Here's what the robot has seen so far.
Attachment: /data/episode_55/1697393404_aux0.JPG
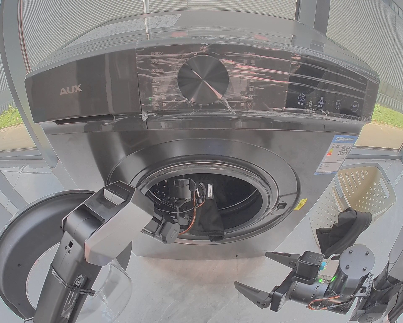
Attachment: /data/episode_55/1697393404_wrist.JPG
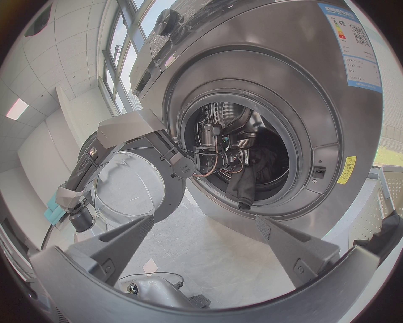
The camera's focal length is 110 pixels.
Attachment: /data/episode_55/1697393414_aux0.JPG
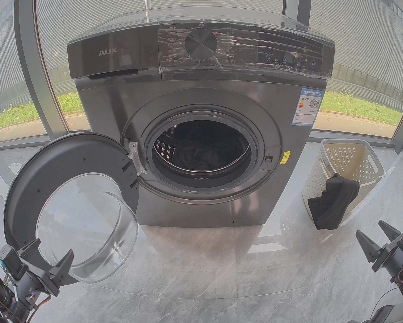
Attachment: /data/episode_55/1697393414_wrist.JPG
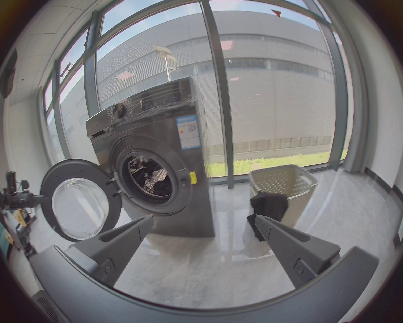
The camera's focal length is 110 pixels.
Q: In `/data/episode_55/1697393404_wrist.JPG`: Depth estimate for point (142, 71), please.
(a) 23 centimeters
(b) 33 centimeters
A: a
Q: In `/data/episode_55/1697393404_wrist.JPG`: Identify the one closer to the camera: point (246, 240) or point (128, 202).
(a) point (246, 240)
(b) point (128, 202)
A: b
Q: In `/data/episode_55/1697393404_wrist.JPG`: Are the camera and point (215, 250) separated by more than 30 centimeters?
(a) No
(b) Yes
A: b
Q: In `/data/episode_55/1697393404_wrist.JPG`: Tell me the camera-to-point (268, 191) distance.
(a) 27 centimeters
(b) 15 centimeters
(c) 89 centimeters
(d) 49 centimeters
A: a
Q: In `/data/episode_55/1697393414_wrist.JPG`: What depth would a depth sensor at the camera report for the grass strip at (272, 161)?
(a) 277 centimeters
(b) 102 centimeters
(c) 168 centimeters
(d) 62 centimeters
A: b
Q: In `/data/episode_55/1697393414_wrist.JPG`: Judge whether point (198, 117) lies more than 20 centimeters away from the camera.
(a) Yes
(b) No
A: a
